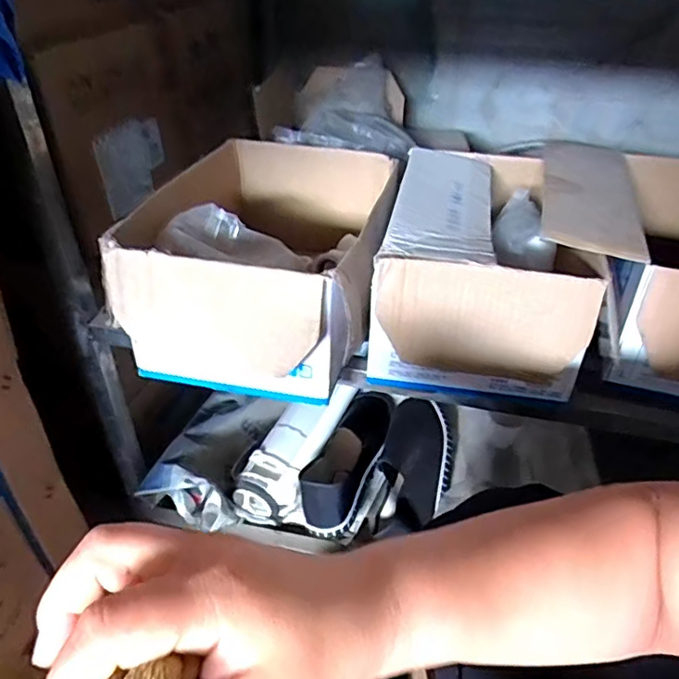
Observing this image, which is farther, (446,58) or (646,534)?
(446,58)

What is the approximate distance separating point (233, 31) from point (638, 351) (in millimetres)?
849

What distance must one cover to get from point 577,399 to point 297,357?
0.977 ft

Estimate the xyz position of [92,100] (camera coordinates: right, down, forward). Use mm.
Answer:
(-280, -271, 680)

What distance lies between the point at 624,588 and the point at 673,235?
69.8 cm

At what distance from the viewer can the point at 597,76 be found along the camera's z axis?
3.581 feet

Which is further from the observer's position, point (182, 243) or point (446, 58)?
point (446, 58)

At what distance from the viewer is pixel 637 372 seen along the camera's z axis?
1.935ft

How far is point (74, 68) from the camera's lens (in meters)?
0.635

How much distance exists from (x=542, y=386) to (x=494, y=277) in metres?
0.142

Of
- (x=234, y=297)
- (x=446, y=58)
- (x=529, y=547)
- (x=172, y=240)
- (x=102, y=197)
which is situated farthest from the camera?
(x=446, y=58)

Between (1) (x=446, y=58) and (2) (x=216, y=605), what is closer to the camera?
(2) (x=216, y=605)

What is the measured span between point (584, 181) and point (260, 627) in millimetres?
610

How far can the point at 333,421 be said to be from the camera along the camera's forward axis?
2.980 feet

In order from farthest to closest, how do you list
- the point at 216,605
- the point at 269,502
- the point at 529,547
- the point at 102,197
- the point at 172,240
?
the point at 269,502 → the point at 102,197 → the point at 172,240 → the point at 529,547 → the point at 216,605

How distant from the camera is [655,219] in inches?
32.10

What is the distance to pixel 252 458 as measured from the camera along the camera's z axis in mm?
896

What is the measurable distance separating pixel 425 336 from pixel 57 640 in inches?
15.38

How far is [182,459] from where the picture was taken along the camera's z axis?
853 millimetres

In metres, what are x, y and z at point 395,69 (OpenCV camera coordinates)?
(0.103, -0.498, 1.082)

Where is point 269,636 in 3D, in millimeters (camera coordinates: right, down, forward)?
(-24, 102, 199)

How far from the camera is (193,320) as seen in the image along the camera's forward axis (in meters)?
0.517

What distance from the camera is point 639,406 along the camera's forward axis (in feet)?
1.966
